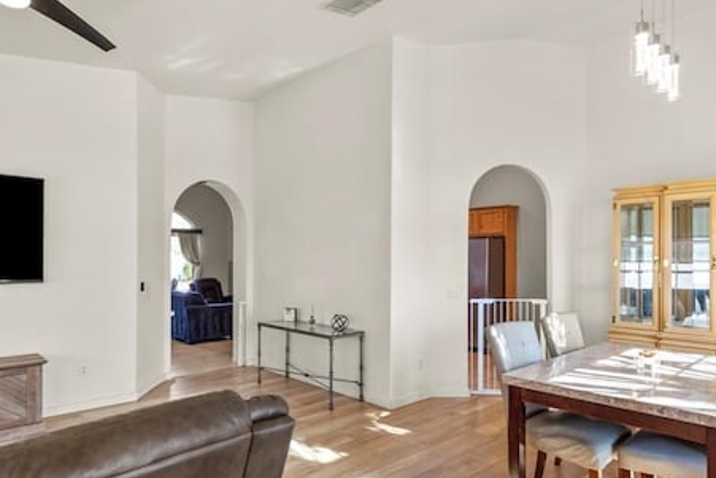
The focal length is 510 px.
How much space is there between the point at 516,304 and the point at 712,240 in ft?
6.69

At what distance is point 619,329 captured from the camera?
4.67 m

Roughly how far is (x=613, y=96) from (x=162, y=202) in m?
4.83

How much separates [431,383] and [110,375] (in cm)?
312

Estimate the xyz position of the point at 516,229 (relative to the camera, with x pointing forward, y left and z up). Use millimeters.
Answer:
(7418, -2228, 129)

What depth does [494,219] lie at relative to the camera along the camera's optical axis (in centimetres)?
753

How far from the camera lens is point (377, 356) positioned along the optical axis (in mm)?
4876

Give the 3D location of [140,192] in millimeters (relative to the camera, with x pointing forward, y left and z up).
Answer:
(5093, 2213, 464)

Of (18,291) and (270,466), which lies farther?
(18,291)

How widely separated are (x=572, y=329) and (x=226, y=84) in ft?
14.1

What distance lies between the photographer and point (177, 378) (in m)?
5.78

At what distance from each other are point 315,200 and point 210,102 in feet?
6.22

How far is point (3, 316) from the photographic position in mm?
4272

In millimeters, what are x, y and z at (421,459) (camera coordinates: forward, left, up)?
(3580, -434, -1538)

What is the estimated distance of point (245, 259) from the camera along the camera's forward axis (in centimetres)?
645

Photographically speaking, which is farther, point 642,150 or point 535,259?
point 535,259

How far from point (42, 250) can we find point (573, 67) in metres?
5.41

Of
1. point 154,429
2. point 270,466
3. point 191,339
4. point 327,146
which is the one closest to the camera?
point 154,429

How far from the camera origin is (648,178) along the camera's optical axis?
492 cm

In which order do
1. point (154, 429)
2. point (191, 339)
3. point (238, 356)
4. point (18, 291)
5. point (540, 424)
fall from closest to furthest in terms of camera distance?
point (154, 429) → point (540, 424) → point (18, 291) → point (238, 356) → point (191, 339)

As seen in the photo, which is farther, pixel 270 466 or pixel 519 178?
pixel 519 178

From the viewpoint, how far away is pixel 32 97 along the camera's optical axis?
14.7 feet

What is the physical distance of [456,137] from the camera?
5.20 m
